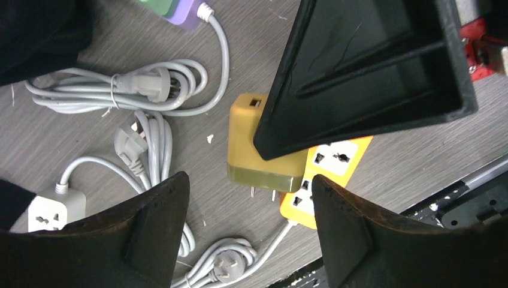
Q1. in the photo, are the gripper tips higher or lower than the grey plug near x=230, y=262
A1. higher

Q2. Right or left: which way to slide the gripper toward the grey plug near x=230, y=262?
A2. left

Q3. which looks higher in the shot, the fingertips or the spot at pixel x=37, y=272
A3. the fingertips

